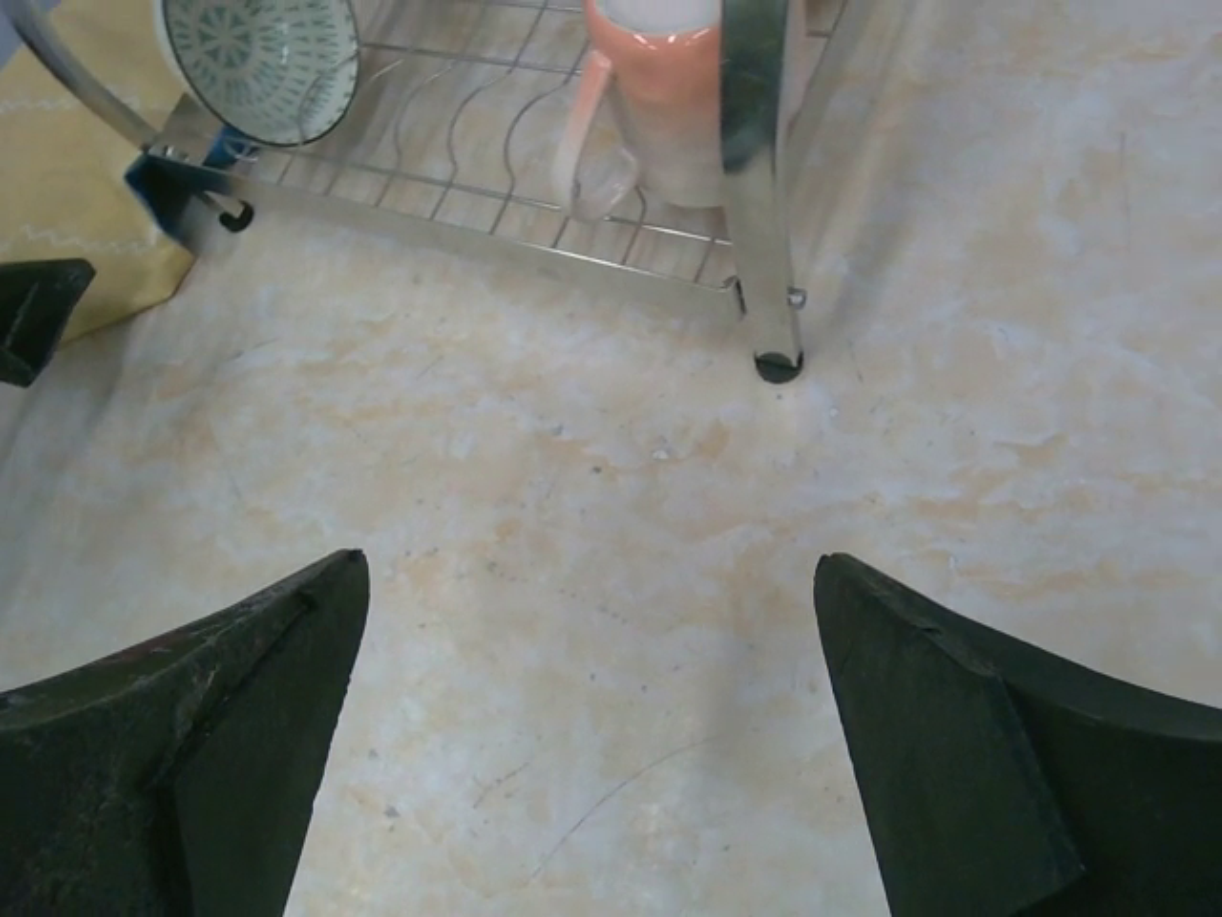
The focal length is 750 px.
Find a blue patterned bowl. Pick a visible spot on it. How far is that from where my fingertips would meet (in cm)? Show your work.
Where the fingertips would meet: pixel (591, 566), depth ≈ 14.9 cm
Blue patterned bowl: pixel (273, 65), depth ≈ 44.0 cm
Ahead = object depth - fingertip depth = 44.0 - 14.9 = 29.1 cm
Right of the fingertips ≈ -19.6 cm
Down from the fingertips ≈ -25.7 cm
Distance = √(ahead² + right² + down²) = √(29.1² + (-19.6)² + (-25.7)²) = 43.5 cm
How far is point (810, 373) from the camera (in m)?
0.36
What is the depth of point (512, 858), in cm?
32.6
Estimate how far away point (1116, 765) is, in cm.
6.4
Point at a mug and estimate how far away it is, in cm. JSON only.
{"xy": [655, 52], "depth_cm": 26.8}
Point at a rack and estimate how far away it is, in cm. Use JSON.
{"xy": [440, 153], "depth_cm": 46.9}
